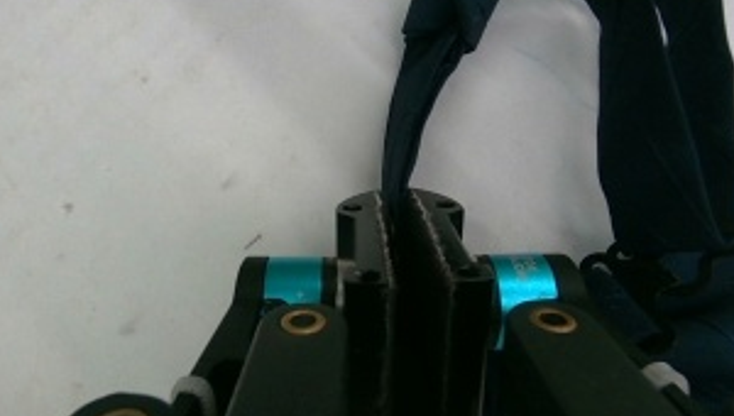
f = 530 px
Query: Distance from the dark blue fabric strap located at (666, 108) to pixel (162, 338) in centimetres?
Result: around 10.7 cm
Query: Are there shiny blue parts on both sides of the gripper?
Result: Yes, on both sides.
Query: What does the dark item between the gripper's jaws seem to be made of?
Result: It seems to be made of fabric.
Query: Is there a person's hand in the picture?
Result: No, there is no hand to be seen.
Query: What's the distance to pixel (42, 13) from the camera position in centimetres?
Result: around 13.2 cm
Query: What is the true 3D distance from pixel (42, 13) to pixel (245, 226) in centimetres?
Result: around 7.9 cm
